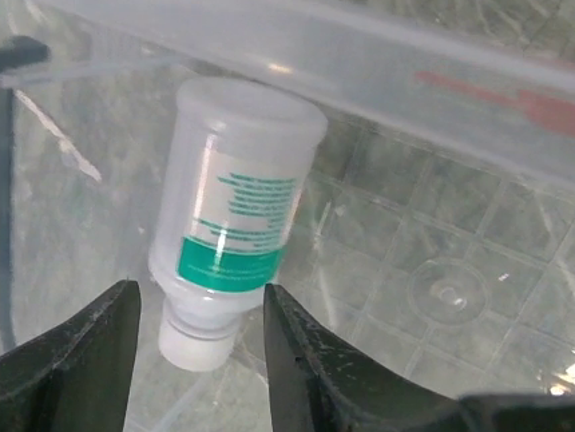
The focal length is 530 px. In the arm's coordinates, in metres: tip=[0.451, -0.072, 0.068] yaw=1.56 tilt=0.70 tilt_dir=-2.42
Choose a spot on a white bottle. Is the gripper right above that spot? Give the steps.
White bottle: pixel (245, 138)
Spot straight below the gripper: (252, 276)
Offset right in the picture ≈ 0.001 m
Offset up in the picture ≈ 0.043 m
Picture right, in the arm's axes = (cos(yaw), sin(yaw)) = (cos(1.56), sin(1.56)) = (0.011, 1.000)
Picture up, in the arm's axes = (-sin(yaw), cos(yaw)) = (-1.000, 0.011)
Move = offset right · picture right + offset up · picture up = 0.001 · (0.011, 1.000) + 0.043 · (-1.000, 0.011) = (-0.043, 0.001) m
Goal = tip + move = (0.451, -0.072) + (-0.043, 0.001) = (0.408, -0.071) m
Length of the move = √((-0.043)² + 0.001²) = 0.043 m
Lined up (within 0.02 m)? 0.043 ≥ 0.02, so no
